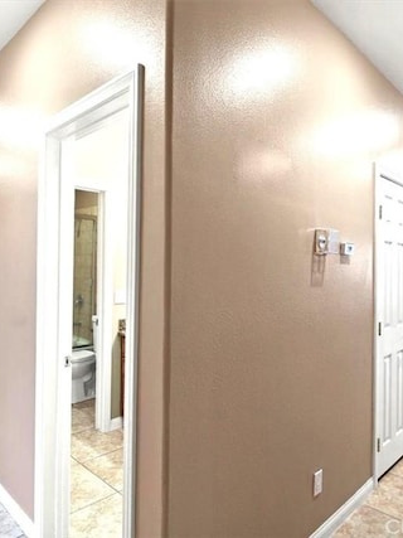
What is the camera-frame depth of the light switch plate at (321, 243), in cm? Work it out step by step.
Opposite edges: (322, 229), (320, 255)
True size across the line of sight: about 13.3 cm
Size in the image = sqrt((322 - 320)^2 + (255 - 229)^2) = 26 px
Focal length: about 410 px
Depth = focal length * true size / size in the image = 410 * 13.3 / 26 = 209.7 cm
